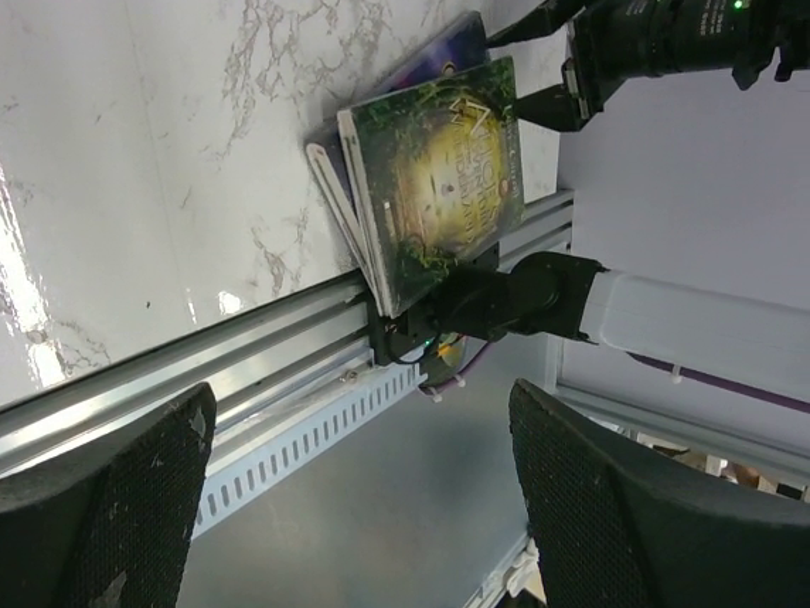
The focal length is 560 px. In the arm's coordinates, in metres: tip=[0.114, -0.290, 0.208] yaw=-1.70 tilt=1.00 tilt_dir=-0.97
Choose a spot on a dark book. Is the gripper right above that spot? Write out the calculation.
Dark book: pixel (434, 146)
Spot straight below the gripper: (58, 288)
Error right in the image ≈ 0.272 m
Error up in the image ≈ 0.071 m
Image right, in the arm's axes = (cos(yaw), sin(yaw)) = (cos(-1.70), sin(-1.70)) = (-0.129, -0.992)
Image up, in the arm's axes = (-sin(yaw), cos(yaw)) = (0.992, -0.129)
Move = error right × image right + error up × image up = 0.272 × (-0.129, -0.992) + 0.071 × (0.992, -0.129) = (0.035, -0.279) m
Target = tip + move = (0.114, -0.290) + (0.035, -0.279) = (0.149, -0.569) m
Length of the move = √(0.035² + (-0.279)²) = 0.281 m
Lined up (within 0.02 m)? 0.281 ≥ 0.02, so no
